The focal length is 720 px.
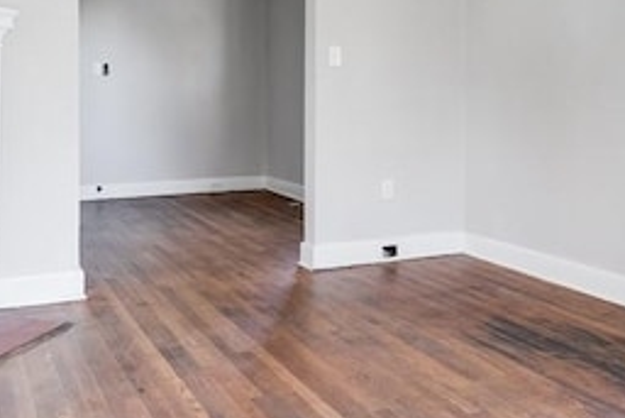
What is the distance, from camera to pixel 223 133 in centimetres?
765

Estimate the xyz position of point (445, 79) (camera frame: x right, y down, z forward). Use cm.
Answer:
(85, -85, 461)

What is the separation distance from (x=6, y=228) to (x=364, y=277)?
193 cm

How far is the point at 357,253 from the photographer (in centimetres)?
447

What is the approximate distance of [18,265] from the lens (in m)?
3.57

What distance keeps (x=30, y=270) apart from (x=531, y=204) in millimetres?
2755

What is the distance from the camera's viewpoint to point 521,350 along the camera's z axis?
3.11 metres

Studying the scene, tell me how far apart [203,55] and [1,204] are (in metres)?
4.29

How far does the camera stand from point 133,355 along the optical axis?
9.80 feet

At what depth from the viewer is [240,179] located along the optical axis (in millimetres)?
7779

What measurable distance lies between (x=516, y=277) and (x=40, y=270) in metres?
2.58

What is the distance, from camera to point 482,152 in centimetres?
460

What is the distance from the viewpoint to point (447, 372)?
2863 mm

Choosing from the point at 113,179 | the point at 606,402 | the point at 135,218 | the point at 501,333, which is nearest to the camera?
the point at 606,402

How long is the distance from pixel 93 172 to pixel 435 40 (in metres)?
3.97

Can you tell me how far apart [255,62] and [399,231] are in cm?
373

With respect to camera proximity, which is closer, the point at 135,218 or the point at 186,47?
the point at 135,218

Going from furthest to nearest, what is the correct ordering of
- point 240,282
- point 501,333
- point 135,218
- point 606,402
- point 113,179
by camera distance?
point 113,179 > point 135,218 > point 240,282 > point 501,333 > point 606,402

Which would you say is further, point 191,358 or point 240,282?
point 240,282

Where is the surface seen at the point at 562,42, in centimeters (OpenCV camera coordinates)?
(137, -93, 392)

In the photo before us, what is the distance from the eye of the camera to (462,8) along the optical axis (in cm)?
458

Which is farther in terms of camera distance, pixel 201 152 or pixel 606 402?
pixel 201 152

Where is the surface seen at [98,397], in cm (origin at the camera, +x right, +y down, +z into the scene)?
(-74, 63, 260)
